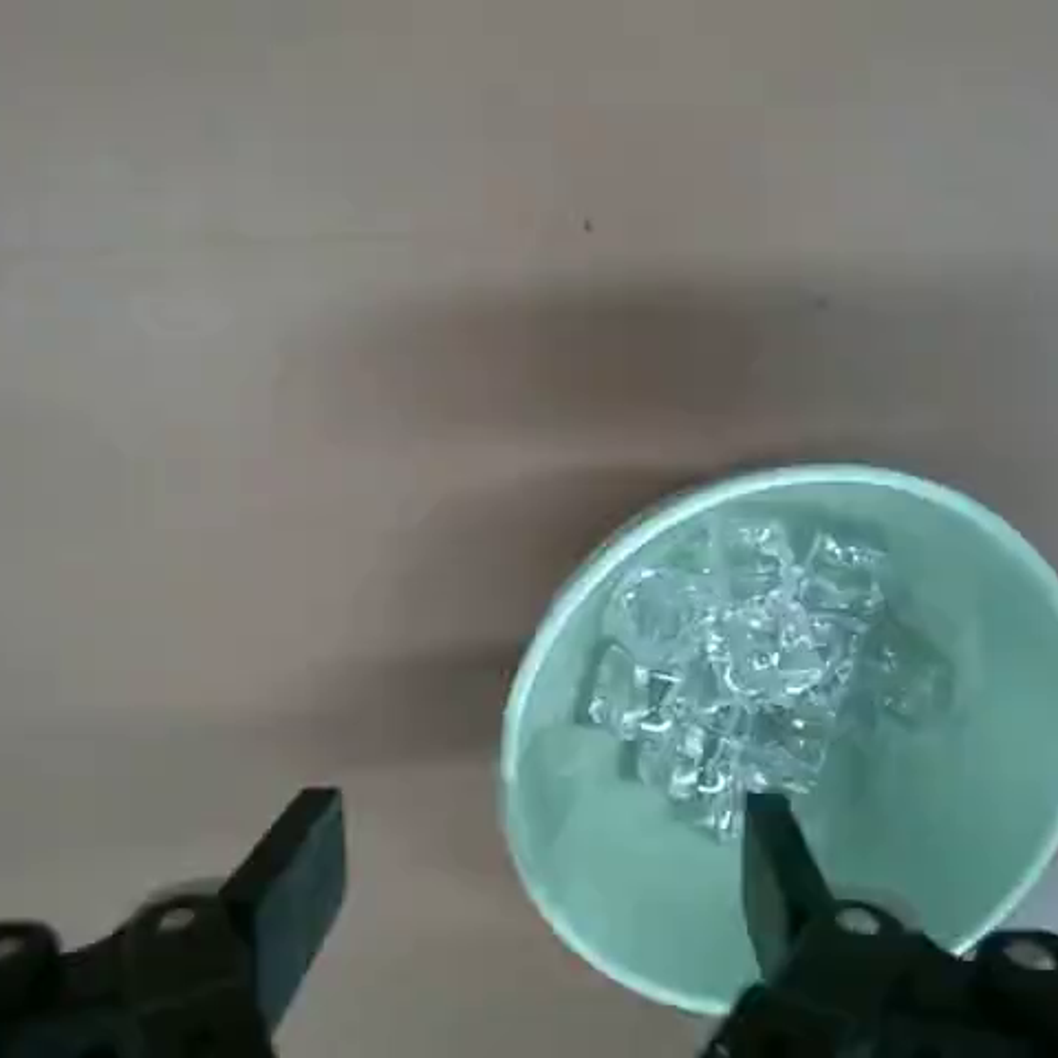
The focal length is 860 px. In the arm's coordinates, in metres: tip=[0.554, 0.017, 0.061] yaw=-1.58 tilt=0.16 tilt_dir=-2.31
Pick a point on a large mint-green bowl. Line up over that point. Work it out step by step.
Large mint-green bowl: at (937, 825)
Spot straight below the gripper: (541, 760)
Gap right in the picture ≈ 0.087 m
Gap up in the picture ≈ -0.019 m
Picture right, in the arm's axes = (cos(yaw), sin(yaw)) = (cos(-1.58), sin(-1.58)) = (-0.009, -1.000)
Picture up, in the arm's axes = (-sin(yaw), cos(yaw)) = (1.000, -0.009)
Move = gap right × picture right + gap up × picture up = 0.087 × (-0.009, -1.000) + (-0.019) × (1.000, -0.009) = (-0.020, -0.087) m
Goal = tip + move = (0.554, 0.017) + (-0.020, -0.087) = (0.534, -0.070) m
Distance to move = √((-0.020)² + (-0.087)²) = 0.089 m
Lined up already (within 0.02 m)? 0.089 ≥ 0.02, so no
